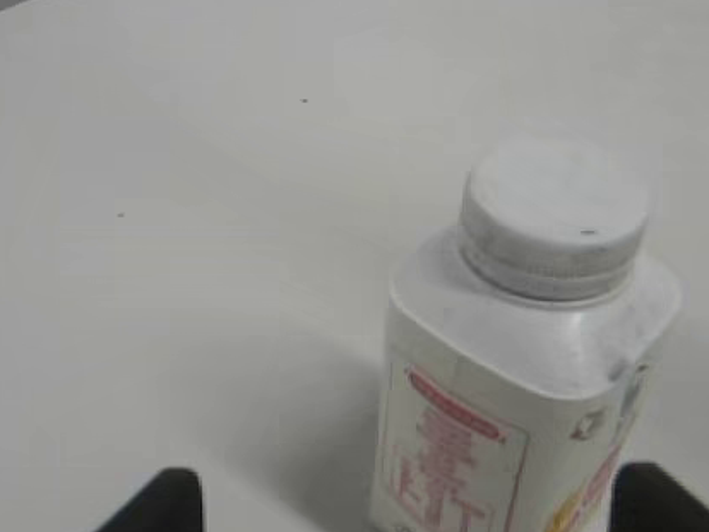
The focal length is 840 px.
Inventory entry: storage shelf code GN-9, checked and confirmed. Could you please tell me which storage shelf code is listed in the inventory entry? GN-9
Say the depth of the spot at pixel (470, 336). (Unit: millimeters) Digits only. 162
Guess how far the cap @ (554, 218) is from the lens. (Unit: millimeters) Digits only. 156
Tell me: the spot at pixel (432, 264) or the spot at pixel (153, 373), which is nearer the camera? spot at pixel (432, 264)
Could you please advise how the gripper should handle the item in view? Grip it gently around its sides and keep it upright.
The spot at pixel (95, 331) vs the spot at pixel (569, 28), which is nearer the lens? spot at pixel (95, 331)
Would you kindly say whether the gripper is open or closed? It is open.
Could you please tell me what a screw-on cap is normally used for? It is used to seal a container and keep its contents from spilling.
